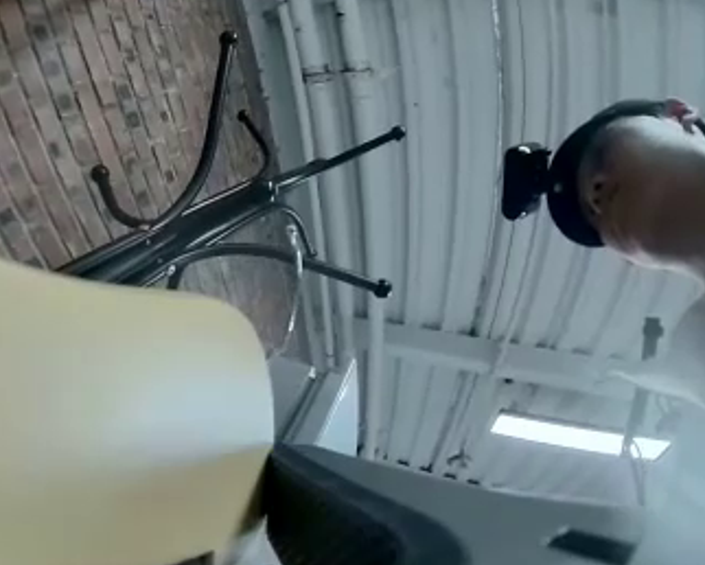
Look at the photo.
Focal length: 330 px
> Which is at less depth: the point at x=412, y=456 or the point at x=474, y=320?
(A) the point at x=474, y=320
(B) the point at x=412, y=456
A
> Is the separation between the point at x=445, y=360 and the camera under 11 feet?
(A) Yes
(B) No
A
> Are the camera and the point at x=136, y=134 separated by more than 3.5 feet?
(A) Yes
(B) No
B
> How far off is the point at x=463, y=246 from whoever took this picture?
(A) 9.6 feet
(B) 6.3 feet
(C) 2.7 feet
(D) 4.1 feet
B
